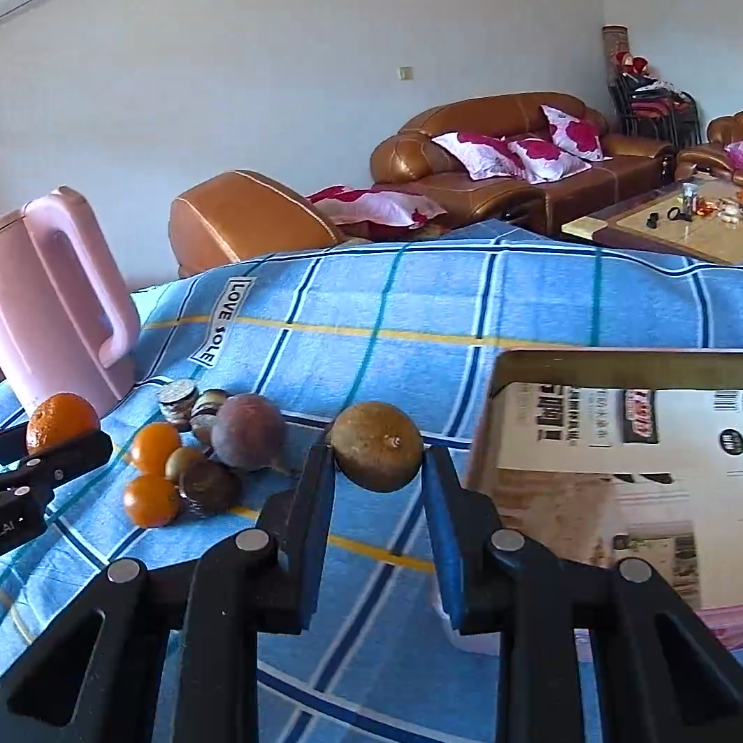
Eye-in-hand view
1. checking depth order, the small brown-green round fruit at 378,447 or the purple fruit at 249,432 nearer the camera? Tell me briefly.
The small brown-green round fruit.
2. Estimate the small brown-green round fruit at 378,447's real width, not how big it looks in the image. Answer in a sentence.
I'd estimate 2.9 cm.
